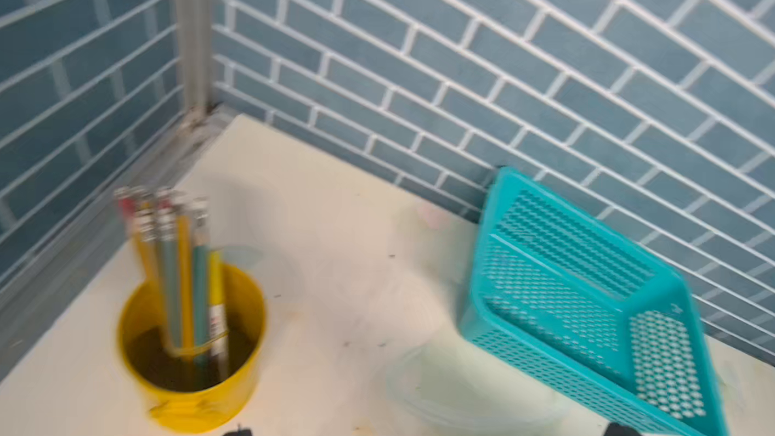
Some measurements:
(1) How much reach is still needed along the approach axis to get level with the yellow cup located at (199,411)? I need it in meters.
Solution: about 0.13 m
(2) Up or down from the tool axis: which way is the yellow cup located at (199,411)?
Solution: down
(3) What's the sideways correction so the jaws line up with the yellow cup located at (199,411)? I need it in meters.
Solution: left 0.17 m
